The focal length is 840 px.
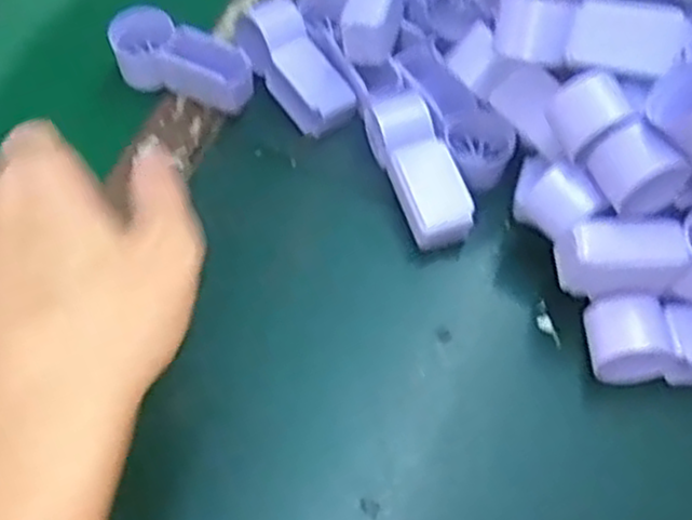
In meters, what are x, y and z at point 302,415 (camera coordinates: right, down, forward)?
(-0.023, 0.081, 0.435)

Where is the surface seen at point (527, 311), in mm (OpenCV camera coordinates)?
(99, 28, 463)

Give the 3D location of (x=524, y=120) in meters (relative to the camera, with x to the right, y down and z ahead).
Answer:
(0.098, -0.077, 0.464)

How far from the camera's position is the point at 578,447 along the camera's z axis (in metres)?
0.423

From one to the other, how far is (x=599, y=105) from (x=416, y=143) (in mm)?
104

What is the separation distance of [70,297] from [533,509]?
0.828 feet

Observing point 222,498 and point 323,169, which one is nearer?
point 222,498

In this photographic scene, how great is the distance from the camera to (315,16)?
21.04 inches

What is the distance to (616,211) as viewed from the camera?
1.343 feet

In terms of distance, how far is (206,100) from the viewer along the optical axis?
0.517 meters

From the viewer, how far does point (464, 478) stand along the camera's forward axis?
1.372 feet

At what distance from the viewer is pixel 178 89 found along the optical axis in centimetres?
52.5

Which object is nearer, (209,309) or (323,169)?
(209,309)

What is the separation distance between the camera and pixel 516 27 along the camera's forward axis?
1.390 feet

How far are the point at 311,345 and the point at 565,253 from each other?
0.462ft

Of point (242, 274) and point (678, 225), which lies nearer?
point (678, 225)

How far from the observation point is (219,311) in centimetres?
45.3

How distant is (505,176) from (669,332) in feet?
0.417

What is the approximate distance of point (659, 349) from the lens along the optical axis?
420 mm

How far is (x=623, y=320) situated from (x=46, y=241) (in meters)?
0.284

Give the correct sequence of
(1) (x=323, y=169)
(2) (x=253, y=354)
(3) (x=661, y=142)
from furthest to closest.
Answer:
(1) (x=323, y=169) > (2) (x=253, y=354) > (3) (x=661, y=142)

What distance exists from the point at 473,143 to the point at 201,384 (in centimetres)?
21.9

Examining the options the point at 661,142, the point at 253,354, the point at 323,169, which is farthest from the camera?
the point at 323,169
